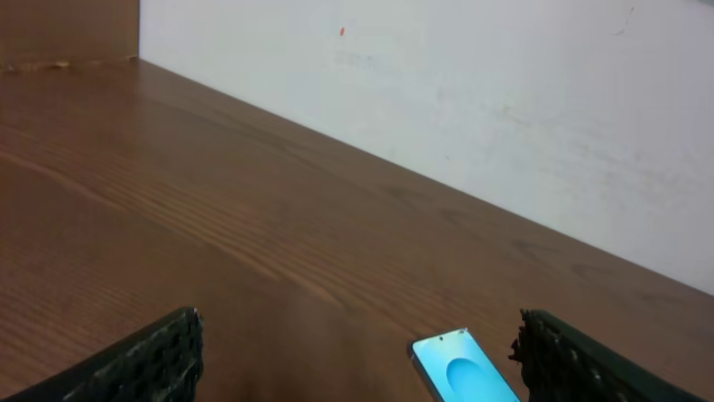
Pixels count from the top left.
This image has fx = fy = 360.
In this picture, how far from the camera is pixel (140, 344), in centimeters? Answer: Roughly 7.3 cm.
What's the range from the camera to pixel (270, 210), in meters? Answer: Roughly 0.402 m.
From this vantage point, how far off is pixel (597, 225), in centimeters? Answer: Roughly 59.6 cm.
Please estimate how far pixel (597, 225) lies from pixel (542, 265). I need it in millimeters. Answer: Roughly 179 mm.
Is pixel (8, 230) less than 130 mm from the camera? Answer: No.
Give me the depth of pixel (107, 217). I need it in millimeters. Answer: Roughly 318 mm.
